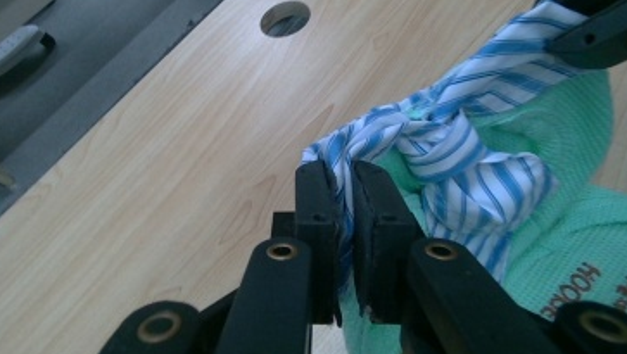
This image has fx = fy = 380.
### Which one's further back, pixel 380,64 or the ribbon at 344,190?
Pixel 380,64 is the more distant one.

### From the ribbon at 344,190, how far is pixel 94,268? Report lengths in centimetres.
It's about 24.3cm.

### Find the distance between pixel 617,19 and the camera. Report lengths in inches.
Estimated at 4.2in.

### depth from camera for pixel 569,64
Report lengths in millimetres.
106mm, roughly.

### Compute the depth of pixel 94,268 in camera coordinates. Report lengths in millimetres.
Its depth is about 262mm.

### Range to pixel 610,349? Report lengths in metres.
0.052m, roughly.

